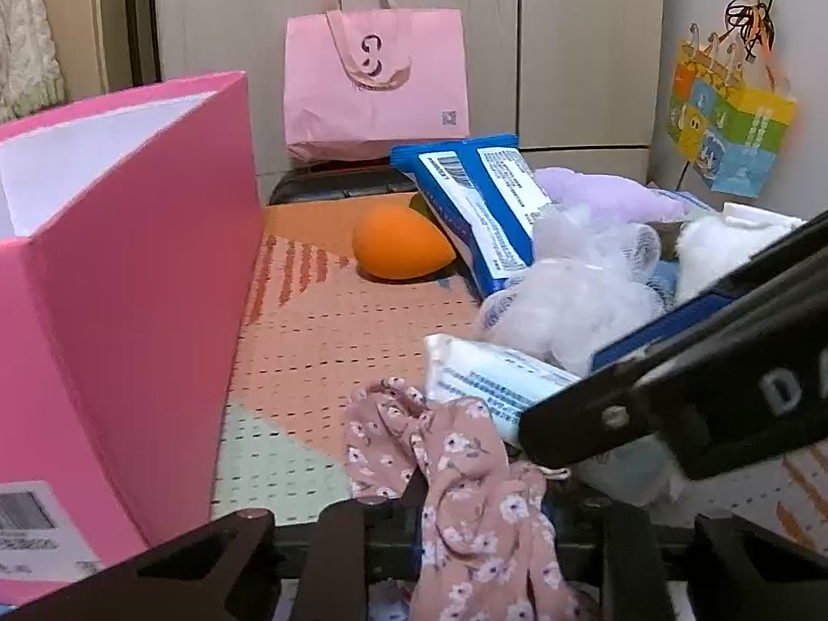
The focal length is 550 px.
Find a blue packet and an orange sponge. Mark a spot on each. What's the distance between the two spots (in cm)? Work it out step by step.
Blue packet: pixel (478, 184), depth: about 28.6 cm
Orange sponge: pixel (397, 241), depth: about 27.5 cm
Gap in the image plane: about 5.3 cm
Depth gap = 28.6 - 27.5 = 1.1 cm
Total distance = sqrt(gap in the image plane^2 + depth gap^2) = sqrt(5.3^2 + 1.1^2) = 5.4 cm
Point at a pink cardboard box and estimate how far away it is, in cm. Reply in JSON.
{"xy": [68, 261], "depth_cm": 8.2}
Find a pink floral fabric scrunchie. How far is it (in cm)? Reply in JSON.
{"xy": [491, 568], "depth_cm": 10.0}
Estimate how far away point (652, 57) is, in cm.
108.2
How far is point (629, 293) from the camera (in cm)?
21.3
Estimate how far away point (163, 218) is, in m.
0.138
